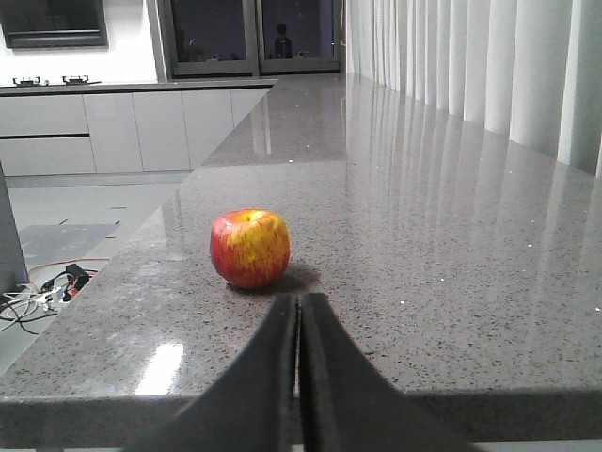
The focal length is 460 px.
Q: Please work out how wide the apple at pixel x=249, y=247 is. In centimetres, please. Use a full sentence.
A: The estimated width of the apple at pixel x=249, y=247 is 7.0 centimetres.
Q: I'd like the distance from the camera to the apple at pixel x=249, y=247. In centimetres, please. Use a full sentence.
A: The apple at pixel x=249, y=247 sits 39.2 centimetres from the camera.
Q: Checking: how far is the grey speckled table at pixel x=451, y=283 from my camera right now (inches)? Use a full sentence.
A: In camera coordinates, the grey speckled table at pixel x=451, y=283 has a depth of 16.3 inches.
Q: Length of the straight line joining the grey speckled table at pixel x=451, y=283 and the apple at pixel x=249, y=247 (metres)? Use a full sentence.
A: Taking depth into account, the grey speckled table at pixel x=451, y=283 and the apple at pixel x=249, y=247 are 0.182 metres apart.
